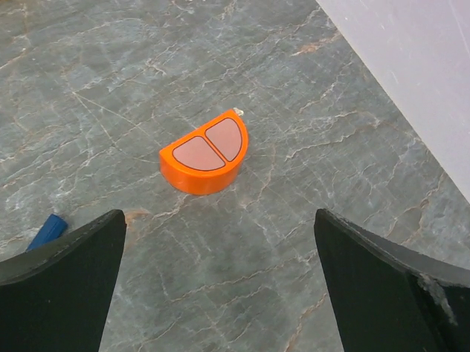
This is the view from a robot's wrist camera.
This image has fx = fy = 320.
The breadth of the orange half-round block at (203, 161) is about 64 mm.
The camera is separated from the orange half-round block at (203, 161) by 212 mm.
